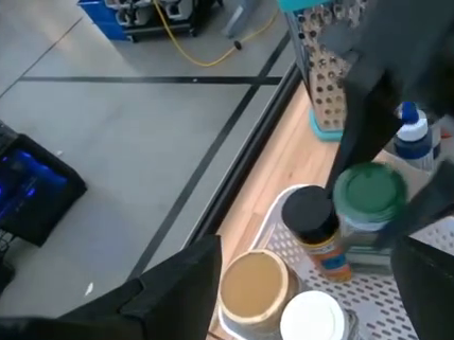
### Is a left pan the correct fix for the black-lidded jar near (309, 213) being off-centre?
No

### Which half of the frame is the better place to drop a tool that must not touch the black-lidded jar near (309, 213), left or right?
Left

